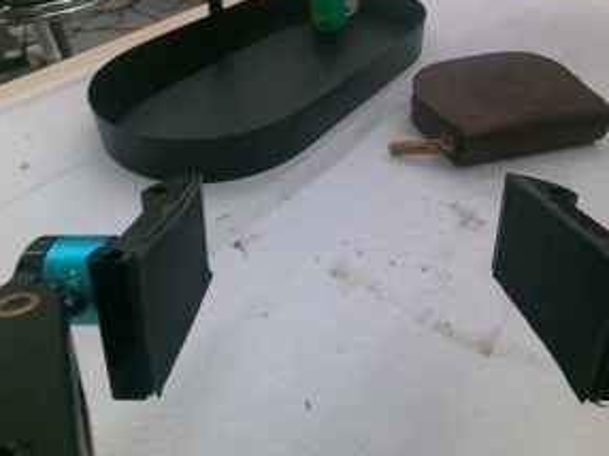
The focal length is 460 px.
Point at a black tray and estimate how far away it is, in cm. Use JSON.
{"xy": [222, 96], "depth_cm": 33.8}
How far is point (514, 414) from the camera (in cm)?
16.2
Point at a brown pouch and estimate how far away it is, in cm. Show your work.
Location: (503, 105)
Edge pixels: (414, 120), (590, 89)
Span in pixels = √((590 - 414)² + (120 - 89)²) = 179 px
Actual span ≈ 11.0 cm
Depth = focal length · actual span / span in pixels = 460 · 11.0 / 179 = 28.3 cm
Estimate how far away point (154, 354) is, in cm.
8.0
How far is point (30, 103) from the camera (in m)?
0.342
